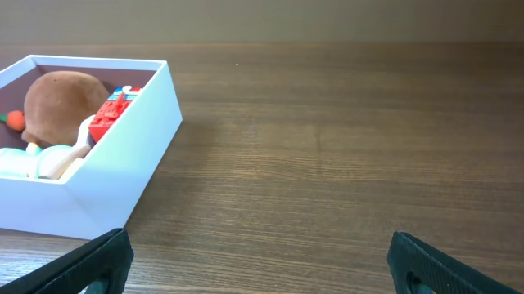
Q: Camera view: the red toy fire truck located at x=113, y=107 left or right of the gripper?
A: left
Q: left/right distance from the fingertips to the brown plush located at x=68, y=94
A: left by 8.4 inches
